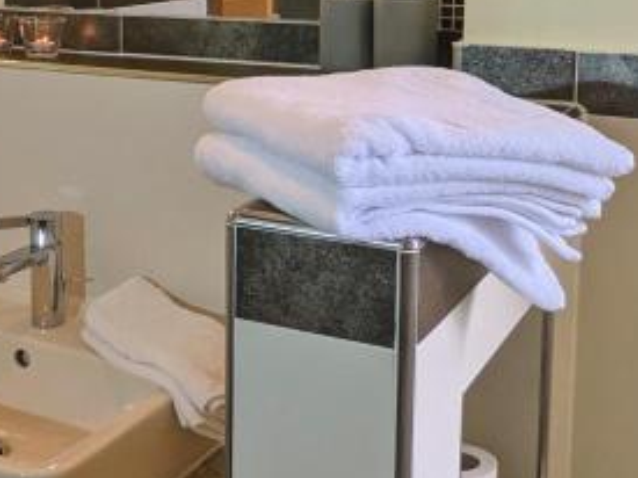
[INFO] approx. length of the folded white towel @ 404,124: 1.3 ft
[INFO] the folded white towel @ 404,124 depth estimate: 5.3 ft
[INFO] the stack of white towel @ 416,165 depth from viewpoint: 5.2 ft
